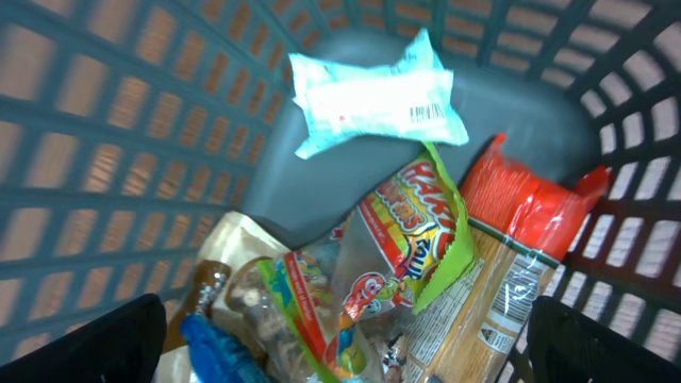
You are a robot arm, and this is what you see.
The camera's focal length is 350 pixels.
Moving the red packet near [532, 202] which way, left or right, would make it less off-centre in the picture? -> Left.
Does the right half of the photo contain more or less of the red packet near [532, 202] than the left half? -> More.
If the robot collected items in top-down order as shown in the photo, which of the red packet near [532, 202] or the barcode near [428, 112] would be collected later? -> The red packet.
